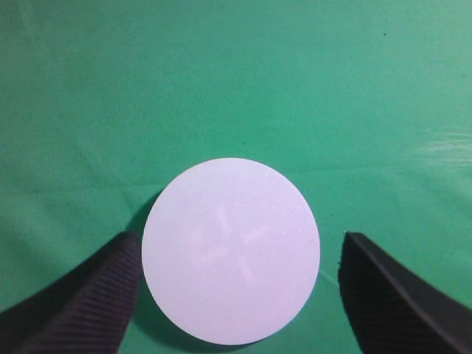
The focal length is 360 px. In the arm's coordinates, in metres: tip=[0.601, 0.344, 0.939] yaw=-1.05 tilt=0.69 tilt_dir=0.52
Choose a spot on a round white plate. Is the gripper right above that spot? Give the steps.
Round white plate: pixel (231, 239)
Going straight down, the gripper lands at: (240, 272)
Error right in the image ≈ -0.006 m
Error up in the image ≈ 0.020 m
Image right, in the arm's axes = (cos(yaw), sin(yaw)) = (cos(-1.05), sin(-1.05)) = (0.498, -0.867)
Image up, in the arm's axes = (-sin(yaw), cos(yaw)) = (0.867, 0.498)
Move = error right × image right + error up × image up = -0.006 × (0.498, -0.867) + 0.020 × (0.867, 0.498) = (0.014, 0.015) m
New position = tip + move = (0.601, 0.344) + (0.014, 0.015) = (0.615, 0.359) m
Length of the move = √(0.014² + 0.015²) = 0.021 m
Lined up (within 0.02 m)? 0.021 ≥ 0.02, so no
